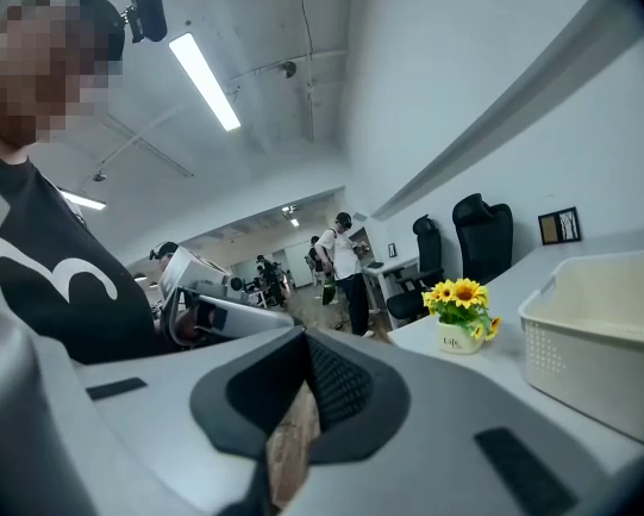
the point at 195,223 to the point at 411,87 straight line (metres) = 3.5
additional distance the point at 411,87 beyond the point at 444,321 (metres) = 0.5
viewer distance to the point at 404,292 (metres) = 1.9
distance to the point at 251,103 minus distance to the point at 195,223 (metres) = -1.1
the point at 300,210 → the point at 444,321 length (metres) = 4.7
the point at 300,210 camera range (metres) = 4.8
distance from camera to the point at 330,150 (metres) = 2.8
